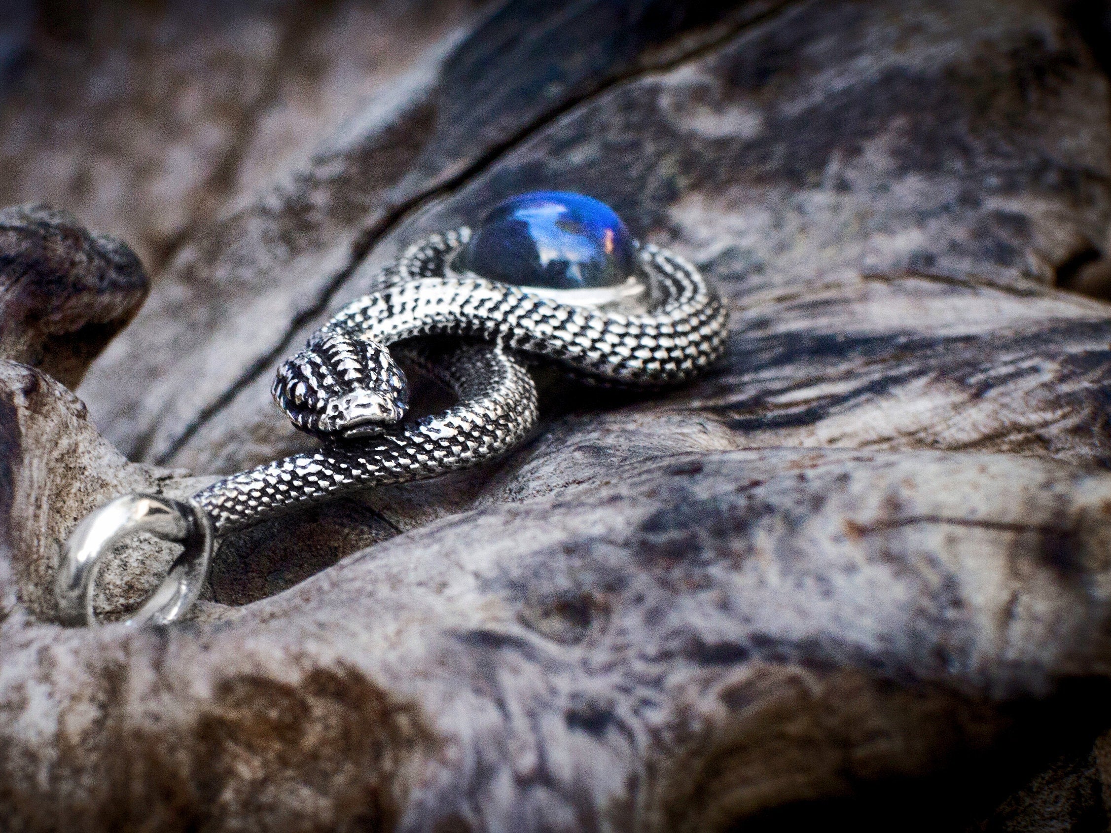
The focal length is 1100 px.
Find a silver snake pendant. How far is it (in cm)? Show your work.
Pixel: (486, 357)
Opposite edges: (54, 594), (664, 250)
Size in pixels = sqrt((664 - 54)^2 + (594 - 250)^2) = 700 px
Actual size: about 4.3 cm
Depth = focal length * actual size / size in pixels = 1100 * 4.3 / 700 = 6.8 cm
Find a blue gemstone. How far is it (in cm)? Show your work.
Pixel: (552, 243)
Opposite edges: (466, 244), (633, 246)
Size in pixels = sqrt((633 - 466)^2 + (246 - 244)^2) = 167 px
Actual size: about 1.1 cm
Depth = focal length * actual size / size in pixels = 1100 * 1.1 / 167 = 7.2 cm
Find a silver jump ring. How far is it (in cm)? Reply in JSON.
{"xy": [117, 532], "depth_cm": 5.0}
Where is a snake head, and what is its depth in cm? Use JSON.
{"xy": [341, 386], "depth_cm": 5.8}
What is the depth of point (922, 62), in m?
0.096
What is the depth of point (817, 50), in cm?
9.9
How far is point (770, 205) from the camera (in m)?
0.092
